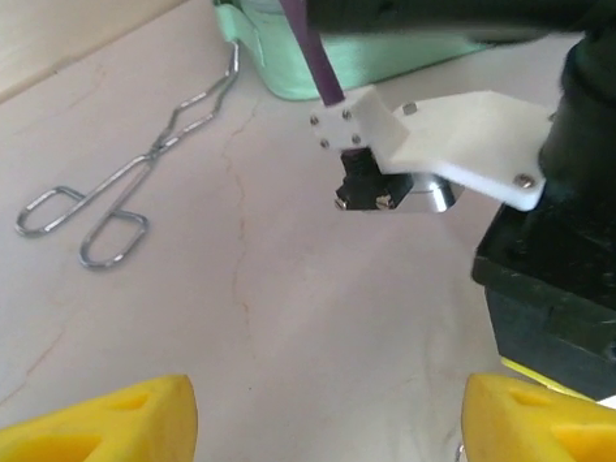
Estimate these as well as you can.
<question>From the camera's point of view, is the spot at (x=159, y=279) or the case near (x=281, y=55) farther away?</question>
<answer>the case near (x=281, y=55)</answer>
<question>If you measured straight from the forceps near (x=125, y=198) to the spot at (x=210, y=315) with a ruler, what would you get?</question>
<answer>5.0 inches</answer>
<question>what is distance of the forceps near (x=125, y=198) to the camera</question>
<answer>14.3 inches</answer>
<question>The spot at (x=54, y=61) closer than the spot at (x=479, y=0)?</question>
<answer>no</answer>
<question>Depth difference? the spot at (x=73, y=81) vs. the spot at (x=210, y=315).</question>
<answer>7.6 inches</answer>
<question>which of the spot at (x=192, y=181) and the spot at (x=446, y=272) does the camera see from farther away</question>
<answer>the spot at (x=192, y=181)</answer>
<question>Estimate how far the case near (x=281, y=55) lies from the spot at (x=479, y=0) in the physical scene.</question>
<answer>12.4 inches</answer>
